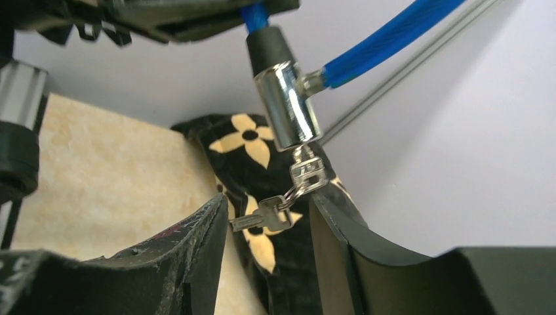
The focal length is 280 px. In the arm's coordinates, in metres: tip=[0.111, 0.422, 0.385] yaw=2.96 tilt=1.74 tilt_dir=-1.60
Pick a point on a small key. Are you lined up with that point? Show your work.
Small key: at (265, 216)
Where the gripper would land, going straight down: (270, 198)
Error right in the picture ≈ 0.003 m
Error up in the picture ≈ -0.005 m
Picture right, in the arm's axes = (cos(yaw), sin(yaw)) = (cos(2.96), sin(2.96)) = (-0.984, 0.181)
Picture up, in the arm's axes = (-sin(yaw), cos(yaw)) = (-0.181, -0.984)
Move = error right * picture right + error up * picture up = 0.003 * (-0.984, 0.181) + (-0.005) * (-0.181, -0.984) = (-0.002, 0.005) m
New position = tip + move = (0.111, 0.422) + (-0.002, 0.005) = (0.109, 0.427) m
Length of the move = sqrt((-0.002)^2 + 0.005^2) = 0.005 m
Lined up (within 0.02 m)? 0.005 < 0.02, so yes
